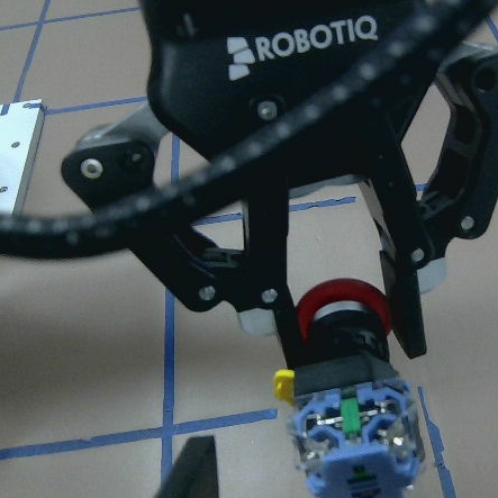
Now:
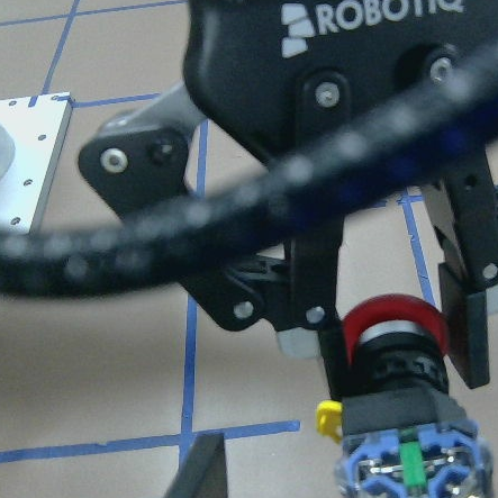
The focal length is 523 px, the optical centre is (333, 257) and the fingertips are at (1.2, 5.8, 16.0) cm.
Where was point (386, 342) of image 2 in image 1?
[334, 319]
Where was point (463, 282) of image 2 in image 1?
[396, 265]
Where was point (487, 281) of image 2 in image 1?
[415, 263]
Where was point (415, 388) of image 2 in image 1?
[356, 355]
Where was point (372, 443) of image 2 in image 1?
[318, 400]
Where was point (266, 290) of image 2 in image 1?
[227, 276]
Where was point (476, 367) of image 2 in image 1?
[413, 339]
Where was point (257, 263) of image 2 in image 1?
[220, 254]
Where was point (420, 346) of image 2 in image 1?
[364, 322]
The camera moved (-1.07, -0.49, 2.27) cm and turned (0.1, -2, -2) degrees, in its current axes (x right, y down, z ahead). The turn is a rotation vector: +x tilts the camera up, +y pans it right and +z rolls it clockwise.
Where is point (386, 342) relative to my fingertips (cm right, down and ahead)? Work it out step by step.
Match in image 1: (334, 319)
Lens distortion: small
With the camera's turn undone = (334, 319) rotated by (-0.1, 2, 2) degrees = (350, 320)
Shift in x = 350 - 386 = -36 px
Pixels from centre = 350 - 333 = 17 px
Depth = (focal length · move right - pixels from centre · move ahead) / shift = (523 · (-1.07) - 17 · 2.27) / (-36) = (-559.61 - 38.59) / (-36) = -598.2 / (-36) = 16.6 cm
Right of the camera = (x - centre x) · depth / focal length = (386 - 333) · 16.6 / 523 = 1.7 cm
Down from the camera = (y - centre y) · depth / focal length = (342 - 257) · 16.6 / 523 = 2.7 cm
From the fingertips = (right, down, depth) - fingertips = (1.7, 2.7, 16.6) - (1.2, 5.8, 16.0) = (0.5, -3.1, 0.6) cm
Between the fingers? no
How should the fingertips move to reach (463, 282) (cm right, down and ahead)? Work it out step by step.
Match in image 1: (396, 265)
Lens distortion: small
With the camera's turn undone = (396, 265) rotated by (-0.1, 2, 2) degrees = (414, 268)
Shift in x = 414 - 463 = -49 px
Pixels from centre = 414 - 333 = 81 px
Depth = (focal length · move right - pixels from centre · move ahead) / shift = (523 · (-1.07) - 81 · 2.27) / (-49) = (-559.61 - 183.87) / (-49) = -743.48 / (-49) = 15.2 cm
Right of the camera = (x - centre x) · depth / focal length = (463 - 333) · 15.2 / 523 = 3.8 cm
Down from the camera = (y - centre y) · depth / focal length = (282 - 257) · 15.2 / 523 = 0.7 cm
From the fingertips = (right, down, depth) - fingertips = (3.8, 0.7, 15.2) - (1.2, 5.8, 16.0) = (2.6, -5.1, -0.8) cm
Between the fingers? no
